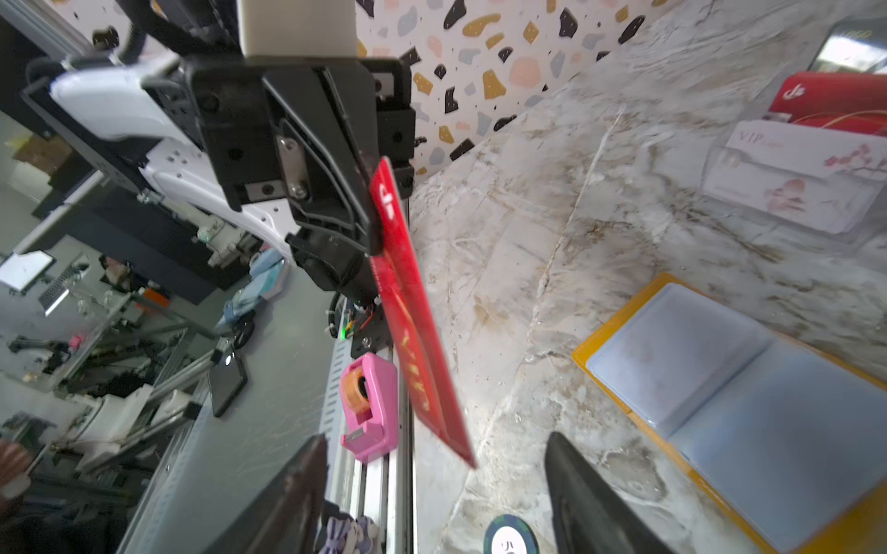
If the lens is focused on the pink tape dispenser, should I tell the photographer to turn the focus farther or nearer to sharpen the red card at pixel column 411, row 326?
Nearer
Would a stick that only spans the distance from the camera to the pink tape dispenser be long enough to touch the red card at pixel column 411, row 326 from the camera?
Yes
